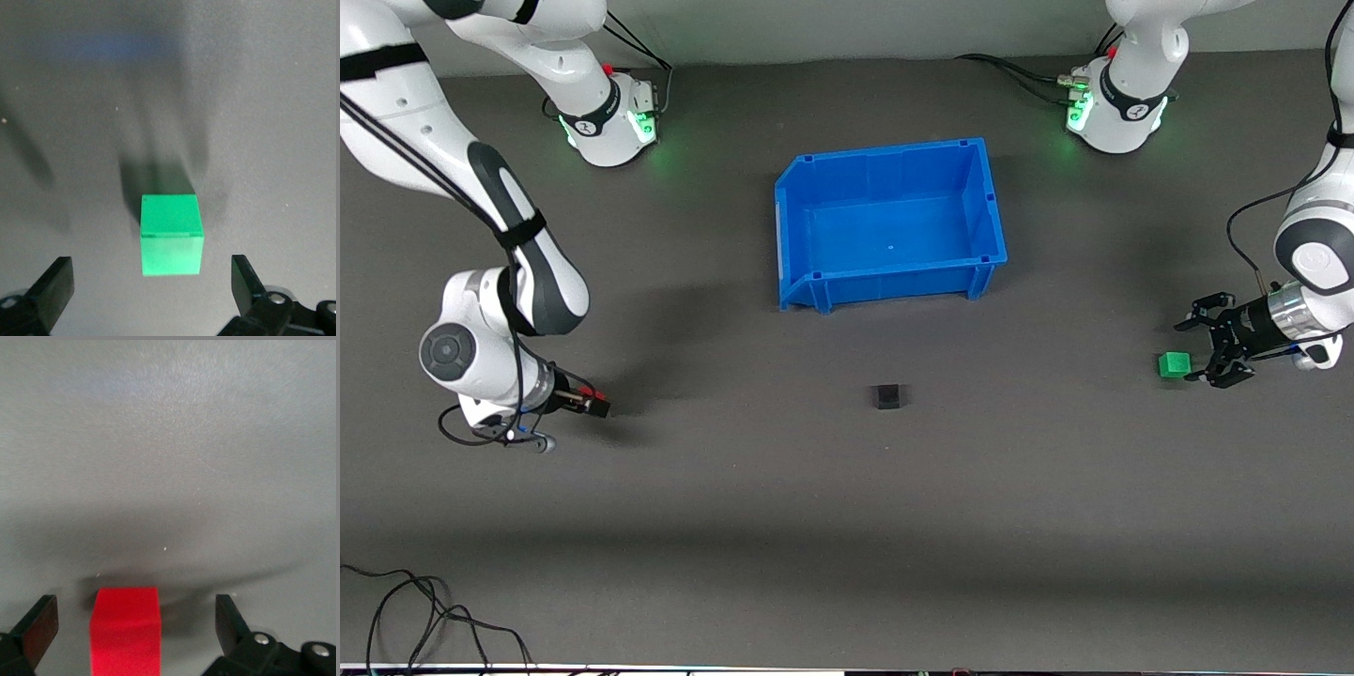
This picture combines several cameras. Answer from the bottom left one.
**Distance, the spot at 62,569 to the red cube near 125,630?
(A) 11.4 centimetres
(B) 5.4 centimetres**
B

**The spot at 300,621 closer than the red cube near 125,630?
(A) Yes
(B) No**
B

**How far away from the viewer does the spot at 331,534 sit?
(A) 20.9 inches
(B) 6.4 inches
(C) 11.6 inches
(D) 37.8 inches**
B

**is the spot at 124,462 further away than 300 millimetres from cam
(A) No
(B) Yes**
A

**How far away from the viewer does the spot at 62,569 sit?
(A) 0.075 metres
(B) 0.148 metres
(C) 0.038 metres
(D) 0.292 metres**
B

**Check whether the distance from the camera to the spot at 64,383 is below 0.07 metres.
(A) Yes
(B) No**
B

